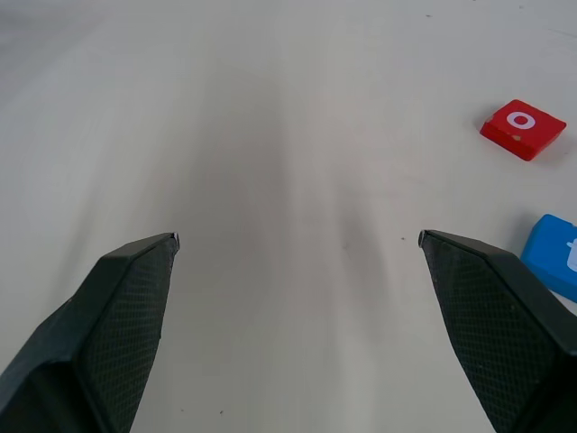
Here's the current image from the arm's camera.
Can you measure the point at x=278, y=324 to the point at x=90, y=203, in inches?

That's roughly 4.9 inches.

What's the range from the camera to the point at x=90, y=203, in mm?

I'd say 194 millimetres.

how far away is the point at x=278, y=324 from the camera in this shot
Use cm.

The point at x=278, y=324 sits about 14.4 centimetres away.

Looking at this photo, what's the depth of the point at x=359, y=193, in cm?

It's about 18.1 centimetres away.

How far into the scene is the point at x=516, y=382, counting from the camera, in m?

Approximately 0.063 metres.

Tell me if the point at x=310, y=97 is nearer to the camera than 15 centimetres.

nope

